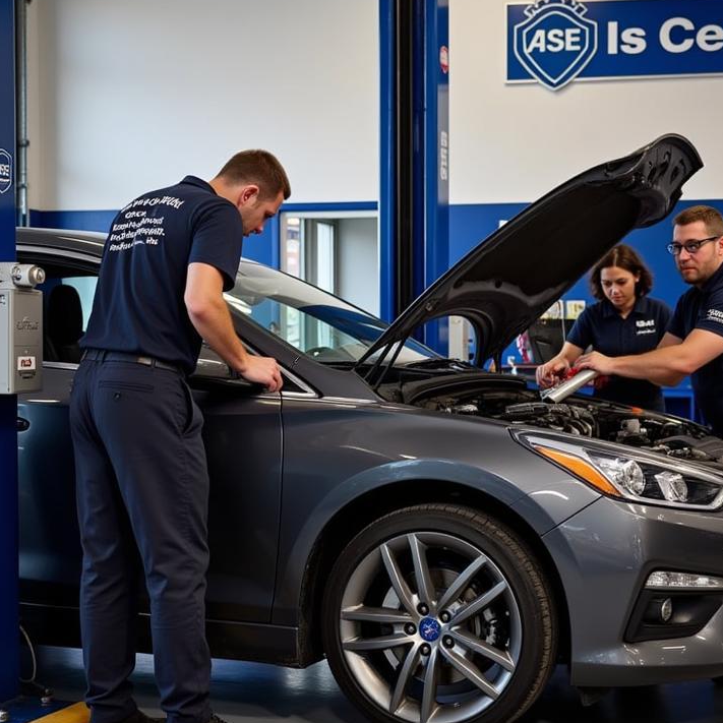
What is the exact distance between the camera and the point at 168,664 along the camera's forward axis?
346 centimetres

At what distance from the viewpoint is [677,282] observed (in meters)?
10.7

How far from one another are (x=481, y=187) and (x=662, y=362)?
22.7 feet

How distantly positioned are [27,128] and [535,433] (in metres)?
9.78

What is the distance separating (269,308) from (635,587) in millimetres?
1502

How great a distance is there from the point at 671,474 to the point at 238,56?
9.04 m

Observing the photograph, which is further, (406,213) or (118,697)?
(406,213)

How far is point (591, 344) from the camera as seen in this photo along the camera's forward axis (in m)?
5.64

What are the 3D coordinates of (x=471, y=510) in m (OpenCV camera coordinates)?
(0.30, 0.40, 3.56)

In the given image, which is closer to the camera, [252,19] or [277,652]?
[277,652]

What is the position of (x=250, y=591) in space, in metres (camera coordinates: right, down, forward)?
(-0.31, 0.65, 3.74)

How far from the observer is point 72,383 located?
3731mm

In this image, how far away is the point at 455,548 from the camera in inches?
140

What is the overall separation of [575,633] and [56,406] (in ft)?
5.37

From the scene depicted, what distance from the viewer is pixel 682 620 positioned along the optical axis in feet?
11.4

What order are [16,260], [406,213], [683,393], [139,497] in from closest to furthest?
[139,497], [16,260], [406,213], [683,393]

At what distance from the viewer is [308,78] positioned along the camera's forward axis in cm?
1161

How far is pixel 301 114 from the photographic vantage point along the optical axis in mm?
11641

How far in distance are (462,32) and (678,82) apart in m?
1.88

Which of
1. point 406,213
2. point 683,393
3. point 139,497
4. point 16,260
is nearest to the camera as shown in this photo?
point 139,497

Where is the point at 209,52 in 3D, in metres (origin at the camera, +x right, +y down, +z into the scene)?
(-1.36, -2.78, 11.91)

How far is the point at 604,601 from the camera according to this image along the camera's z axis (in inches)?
134

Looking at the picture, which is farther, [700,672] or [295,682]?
[295,682]
